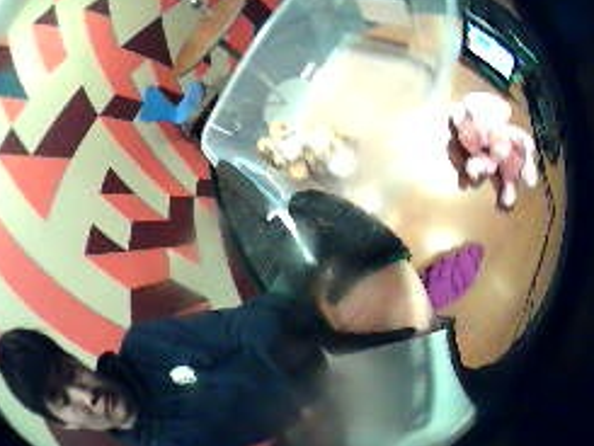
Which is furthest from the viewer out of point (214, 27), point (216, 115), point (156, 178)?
point (156, 178)

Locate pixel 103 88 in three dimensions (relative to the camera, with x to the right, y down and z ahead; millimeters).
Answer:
(-1788, -1223, 832)

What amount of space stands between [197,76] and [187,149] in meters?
0.951

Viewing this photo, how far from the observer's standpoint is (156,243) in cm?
110.1

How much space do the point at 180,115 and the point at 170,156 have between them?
0.492 meters

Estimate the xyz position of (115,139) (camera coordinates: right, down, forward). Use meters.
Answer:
(-1.563, -0.679, 1.022)

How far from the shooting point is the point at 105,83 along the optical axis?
2.713 ft

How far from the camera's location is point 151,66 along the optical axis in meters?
1.117

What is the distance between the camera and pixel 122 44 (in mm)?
732

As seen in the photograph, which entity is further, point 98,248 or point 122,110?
point 122,110

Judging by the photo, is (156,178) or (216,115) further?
(156,178)

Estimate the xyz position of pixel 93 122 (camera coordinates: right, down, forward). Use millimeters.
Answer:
(-1710, -798, 822)

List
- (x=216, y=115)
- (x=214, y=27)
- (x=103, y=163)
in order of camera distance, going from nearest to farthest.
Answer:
(x=216, y=115) → (x=214, y=27) → (x=103, y=163)

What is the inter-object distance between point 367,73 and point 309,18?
16.5cm

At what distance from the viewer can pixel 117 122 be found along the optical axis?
1.059 metres

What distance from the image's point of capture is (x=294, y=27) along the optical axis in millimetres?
235

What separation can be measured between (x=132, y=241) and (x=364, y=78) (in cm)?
144.2

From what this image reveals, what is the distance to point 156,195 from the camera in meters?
1.281

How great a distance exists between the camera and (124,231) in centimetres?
92.4

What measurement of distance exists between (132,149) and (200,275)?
4.248 ft

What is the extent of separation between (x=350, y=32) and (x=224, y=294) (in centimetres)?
160.7

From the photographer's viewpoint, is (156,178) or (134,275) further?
(156,178)

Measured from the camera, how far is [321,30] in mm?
269
